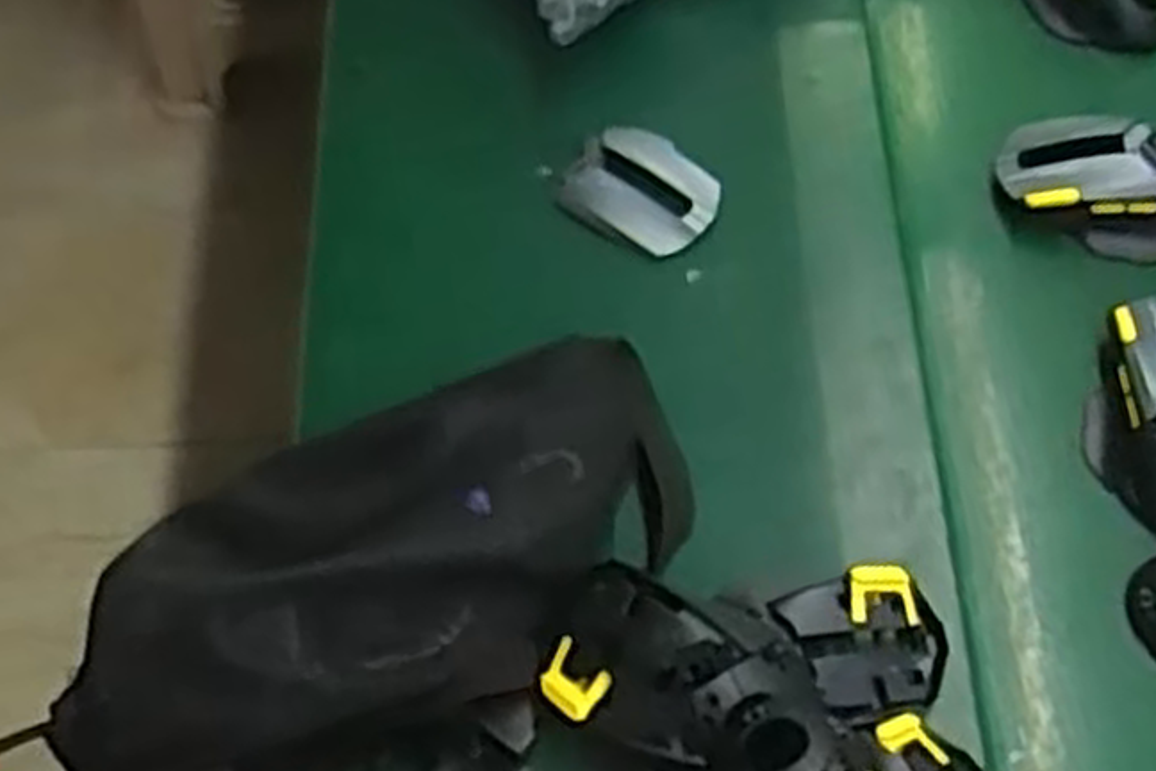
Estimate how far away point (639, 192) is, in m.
0.706
